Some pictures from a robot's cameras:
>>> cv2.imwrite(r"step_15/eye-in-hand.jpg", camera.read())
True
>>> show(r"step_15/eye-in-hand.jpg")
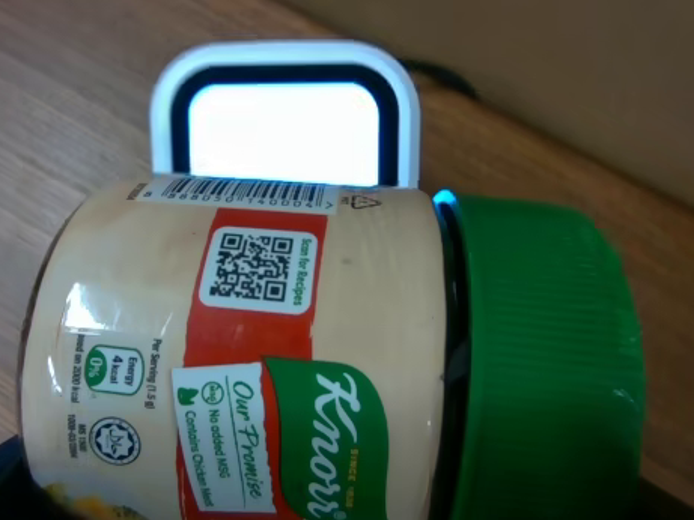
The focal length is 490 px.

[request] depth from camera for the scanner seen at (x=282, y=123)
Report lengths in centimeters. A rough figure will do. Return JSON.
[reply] {"result_cm": 16}
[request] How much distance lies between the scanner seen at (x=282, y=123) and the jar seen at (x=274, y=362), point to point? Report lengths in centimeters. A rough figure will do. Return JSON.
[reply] {"result_cm": 11}
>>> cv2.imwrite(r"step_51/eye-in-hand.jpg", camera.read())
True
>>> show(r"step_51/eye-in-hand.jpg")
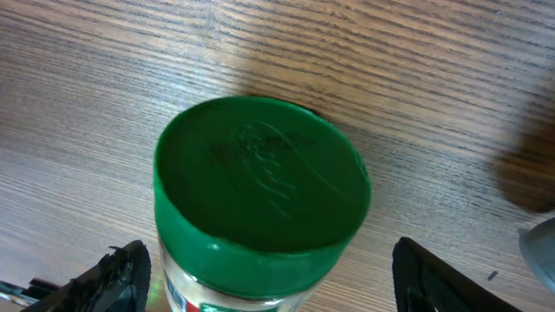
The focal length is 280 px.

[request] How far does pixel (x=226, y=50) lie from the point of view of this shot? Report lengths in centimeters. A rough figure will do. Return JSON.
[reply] {"result_cm": 10}
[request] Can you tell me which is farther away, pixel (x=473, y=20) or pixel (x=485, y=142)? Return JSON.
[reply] {"result": "pixel (x=485, y=142)"}
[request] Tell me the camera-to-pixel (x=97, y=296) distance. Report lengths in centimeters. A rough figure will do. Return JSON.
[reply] {"result_cm": 6}
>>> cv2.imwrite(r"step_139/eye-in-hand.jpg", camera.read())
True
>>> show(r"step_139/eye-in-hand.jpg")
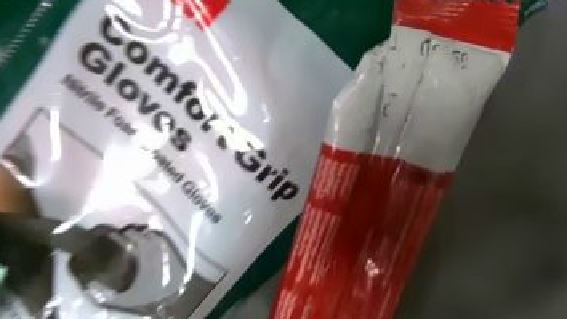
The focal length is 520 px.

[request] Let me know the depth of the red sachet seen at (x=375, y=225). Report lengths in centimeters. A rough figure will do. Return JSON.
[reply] {"result_cm": 9}
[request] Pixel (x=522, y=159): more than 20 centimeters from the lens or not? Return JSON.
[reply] {"result": false}
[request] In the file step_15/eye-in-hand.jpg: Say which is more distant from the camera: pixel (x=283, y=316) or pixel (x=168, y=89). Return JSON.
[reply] {"result": "pixel (x=168, y=89)"}
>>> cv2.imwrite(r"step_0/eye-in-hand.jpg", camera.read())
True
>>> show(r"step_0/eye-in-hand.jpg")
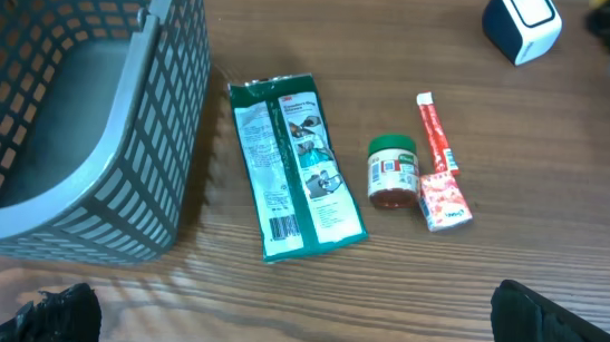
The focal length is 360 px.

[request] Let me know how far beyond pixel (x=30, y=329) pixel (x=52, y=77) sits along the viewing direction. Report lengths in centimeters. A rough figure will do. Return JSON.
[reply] {"result_cm": 48}
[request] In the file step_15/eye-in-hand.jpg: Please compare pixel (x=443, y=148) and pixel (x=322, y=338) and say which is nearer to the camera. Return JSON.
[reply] {"result": "pixel (x=322, y=338)"}
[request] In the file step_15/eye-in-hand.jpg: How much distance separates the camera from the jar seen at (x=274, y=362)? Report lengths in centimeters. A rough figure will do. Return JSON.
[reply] {"result_cm": 6}
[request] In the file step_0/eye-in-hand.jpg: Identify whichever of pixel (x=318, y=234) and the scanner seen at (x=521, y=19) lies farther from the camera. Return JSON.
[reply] {"result": "scanner seen at (x=521, y=19)"}
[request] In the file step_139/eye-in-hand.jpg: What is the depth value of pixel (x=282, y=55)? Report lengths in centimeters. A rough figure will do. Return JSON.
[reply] {"result_cm": 10}
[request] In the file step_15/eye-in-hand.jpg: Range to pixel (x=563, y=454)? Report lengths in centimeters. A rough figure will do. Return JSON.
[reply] {"result_cm": 6}
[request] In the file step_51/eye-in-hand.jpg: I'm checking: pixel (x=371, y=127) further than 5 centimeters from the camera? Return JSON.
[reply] {"result": true}
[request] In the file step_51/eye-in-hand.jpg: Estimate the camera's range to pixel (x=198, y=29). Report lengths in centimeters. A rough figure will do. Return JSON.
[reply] {"result_cm": 10}
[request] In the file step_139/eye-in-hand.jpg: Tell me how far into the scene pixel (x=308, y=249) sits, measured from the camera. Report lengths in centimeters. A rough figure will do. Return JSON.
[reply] {"result_cm": 10}
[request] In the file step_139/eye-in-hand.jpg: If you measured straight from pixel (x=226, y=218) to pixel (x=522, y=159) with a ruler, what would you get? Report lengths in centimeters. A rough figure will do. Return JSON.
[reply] {"result_cm": 7}
